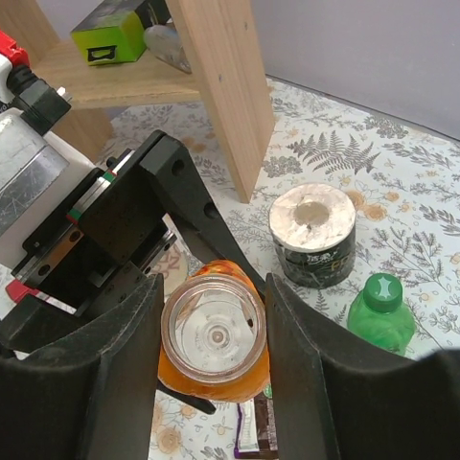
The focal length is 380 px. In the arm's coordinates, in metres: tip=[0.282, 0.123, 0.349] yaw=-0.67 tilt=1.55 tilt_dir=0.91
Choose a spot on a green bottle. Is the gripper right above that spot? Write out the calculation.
Green bottle: at (380, 320)
Spot straight below the gripper: (216, 282)
Gap right in the image ≈ 0.087 m
Gap up in the image ≈ 0.067 m (measured in the arm's xy plane; from this camera angle, the point appears below the landing spot)
Image right, in the arm's axes = (cos(yaw), sin(yaw)) = (cos(-0.67), sin(-0.67)) = (0.784, -0.621)
Image up, in the arm's axes = (-sin(yaw), cos(yaw)) = (0.621, 0.784)
Move = gap right * image right + gap up * image up = 0.087 * (0.784, -0.621) + 0.067 * (0.621, 0.784) = (0.110, -0.001) m
New position = tip + move = (0.282, 0.123) + (0.110, -0.001) = (0.392, 0.122) m
Length of the move = sqrt(0.110^2 + (-0.001)^2) = 0.110 m
Lined up (within 0.02 m)? 0.110 >= 0.02, so no
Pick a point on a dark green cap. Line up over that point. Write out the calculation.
Dark green cap: at (382, 292)
Spot straight below the gripper: (216, 282)
Gap right in the image ≈ 0.090 m
Gap up in the image ≈ 0.076 m (measured in the arm's xy plane; from this camera angle, the point appears below the landing spot)
Image right, in the arm's axes = (cos(yaw), sin(yaw)) = (cos(-0.67), sin(-0.67)) = (0.784, -0.621)
Image up, in the arm's axes = (-sin(yaw), cos(yaw)) = (0.621, 0.784)
Move = gap right * image right + gap up * image up = 0.090 * (0.784, -0.621) + 0.076 * (0.621, 0.784) = (0.118, 0.004) m
New position = tip + move = (0.282, 0.123) + (0.118, 0.004) = (0.400, 0.127) m
Length of the move = sqrt(0.118^2 + 0.004^2) = 0.118 m
Lined up to begin with (within 0.02 m)? 0.118 >= 0.02, so no
